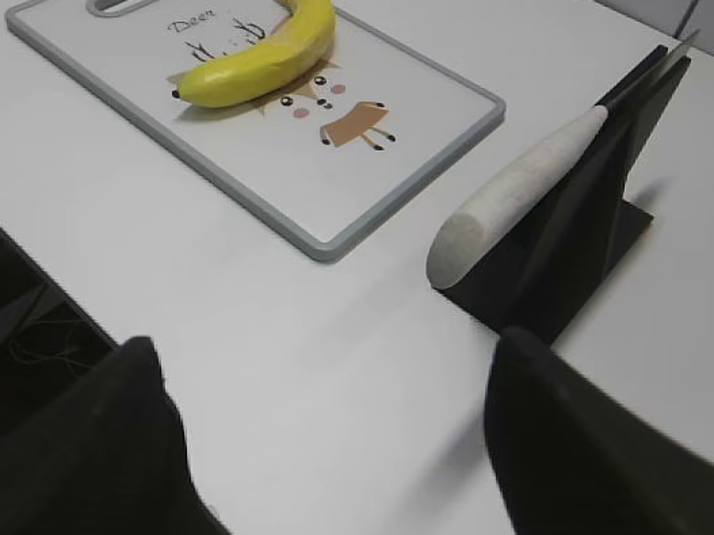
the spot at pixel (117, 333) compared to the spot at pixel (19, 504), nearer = The spot at pixel (19, 504).
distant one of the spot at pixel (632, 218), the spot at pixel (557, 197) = The spot at pixel (632, 218).
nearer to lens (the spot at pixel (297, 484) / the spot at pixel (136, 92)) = The spot at pixel (297, 484).
